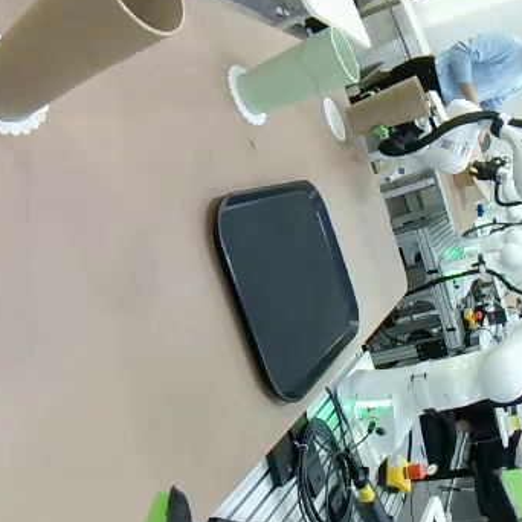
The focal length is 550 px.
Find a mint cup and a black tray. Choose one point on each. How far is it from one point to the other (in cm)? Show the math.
Mint cup: pixel (315, 67), depth ≈ 67.1 cm
Black tray: pixel (281, 255), depth ≈ 73.6 cm
Gap across the image ≈ 24.9 cm
Depth gap = 73.6 − 67.1 = 6.5 cm
Distance = √(gap across the image² + depth gap²) = √(24.9² + 6.5²) = 25.7 cm
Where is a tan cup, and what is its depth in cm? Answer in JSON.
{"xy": [112, 6], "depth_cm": 27.7}
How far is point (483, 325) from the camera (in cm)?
281.3
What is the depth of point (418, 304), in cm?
280.8
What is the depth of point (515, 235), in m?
2.755
